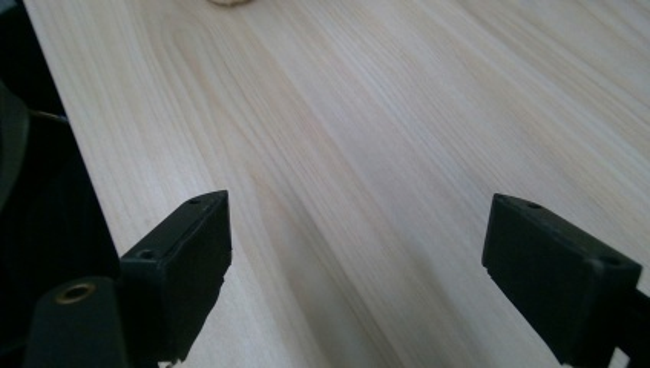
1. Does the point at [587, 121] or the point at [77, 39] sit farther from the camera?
That's the point at [77, 39].
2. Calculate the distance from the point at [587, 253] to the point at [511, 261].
That's roughly 0.021m.
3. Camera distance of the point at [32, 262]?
It's 0.233m away.
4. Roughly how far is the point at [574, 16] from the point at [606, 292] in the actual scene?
0.160m
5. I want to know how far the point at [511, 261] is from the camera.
I'd estimate 0.083m.
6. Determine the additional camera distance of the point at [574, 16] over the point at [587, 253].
Just about 0.099m.
